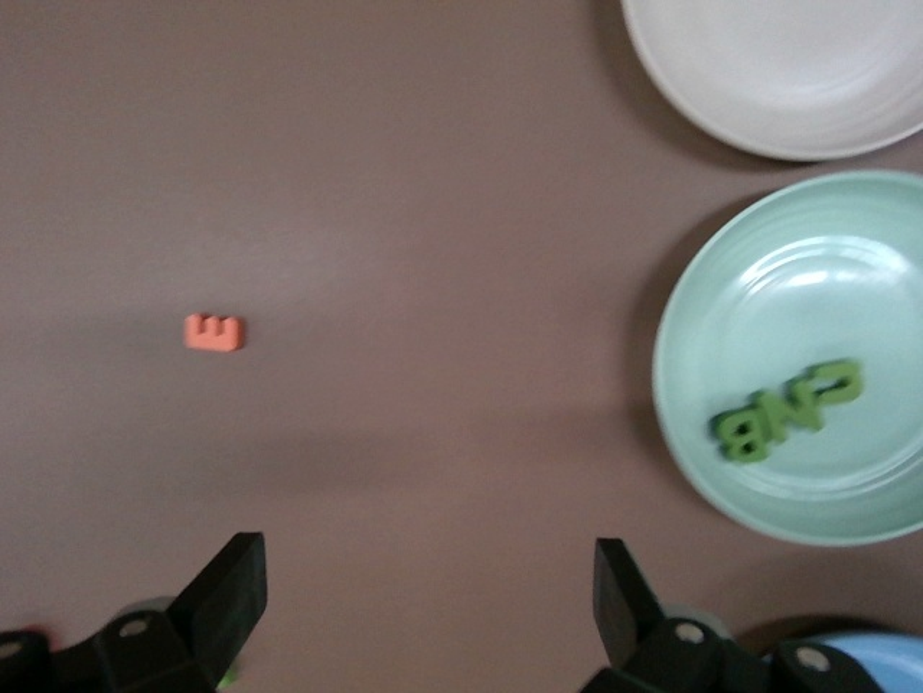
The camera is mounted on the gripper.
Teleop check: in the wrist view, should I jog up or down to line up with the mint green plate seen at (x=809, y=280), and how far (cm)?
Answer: up: 8.9
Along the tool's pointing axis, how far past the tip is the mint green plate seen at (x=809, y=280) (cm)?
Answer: 15.2
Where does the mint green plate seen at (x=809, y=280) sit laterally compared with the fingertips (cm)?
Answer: right: 20.0
